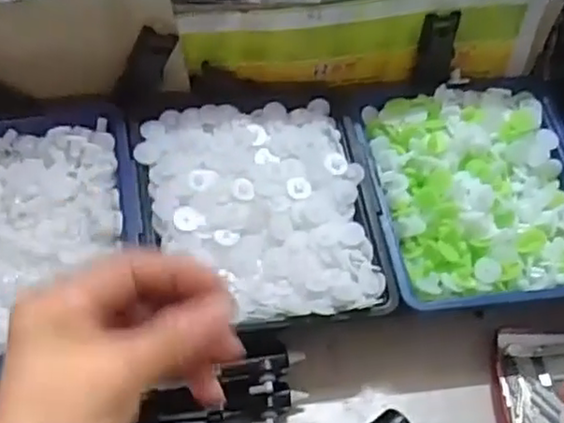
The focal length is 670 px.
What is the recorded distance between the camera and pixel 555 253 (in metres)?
0.420

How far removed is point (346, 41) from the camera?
1.442ft

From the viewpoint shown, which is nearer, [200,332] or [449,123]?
[200,332]

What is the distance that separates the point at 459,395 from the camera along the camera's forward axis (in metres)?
0.408

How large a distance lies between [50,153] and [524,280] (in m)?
0.298

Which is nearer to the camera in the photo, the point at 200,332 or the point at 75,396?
the point at 75,396

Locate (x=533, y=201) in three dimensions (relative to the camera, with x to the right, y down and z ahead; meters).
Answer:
(0.165, -0.006, 0.440)

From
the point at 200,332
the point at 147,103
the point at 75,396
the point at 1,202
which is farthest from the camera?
the point at 147,103

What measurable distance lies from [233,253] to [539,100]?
0.246 m

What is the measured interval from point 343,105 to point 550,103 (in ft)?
0.479

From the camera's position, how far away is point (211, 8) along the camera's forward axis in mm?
400

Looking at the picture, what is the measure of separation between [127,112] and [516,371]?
0.978ft

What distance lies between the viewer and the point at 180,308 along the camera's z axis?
0.855ft

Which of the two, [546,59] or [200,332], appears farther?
[546,59]

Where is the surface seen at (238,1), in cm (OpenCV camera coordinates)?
(-2.6, -12.5, 39.6)

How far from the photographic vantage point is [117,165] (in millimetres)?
410

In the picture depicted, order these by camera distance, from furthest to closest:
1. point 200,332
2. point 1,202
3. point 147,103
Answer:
point 147,103
point 1,202
point 200,332

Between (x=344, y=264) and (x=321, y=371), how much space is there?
7.3 cm

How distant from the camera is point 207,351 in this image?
10.44 inches

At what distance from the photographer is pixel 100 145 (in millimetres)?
414

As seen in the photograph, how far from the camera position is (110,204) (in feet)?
1.288

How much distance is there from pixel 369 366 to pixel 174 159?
182 mm

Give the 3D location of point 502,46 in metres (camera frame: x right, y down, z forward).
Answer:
(0.152, -0.114, 0.462)
